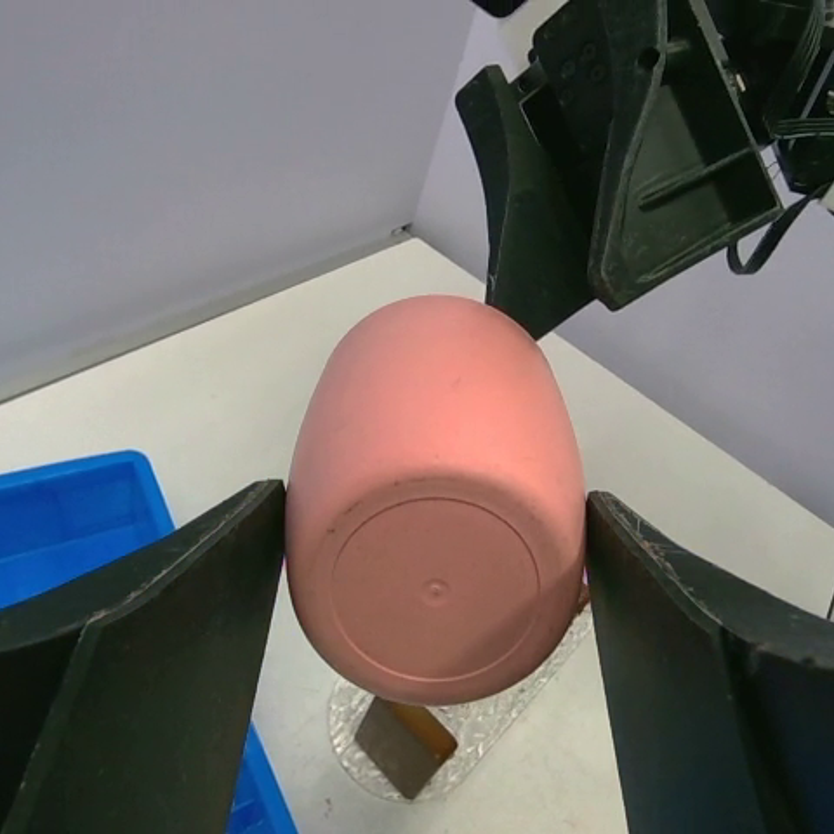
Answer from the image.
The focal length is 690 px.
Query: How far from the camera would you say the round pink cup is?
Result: approx. 4.6 inches
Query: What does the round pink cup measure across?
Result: approx. 2.2 inches
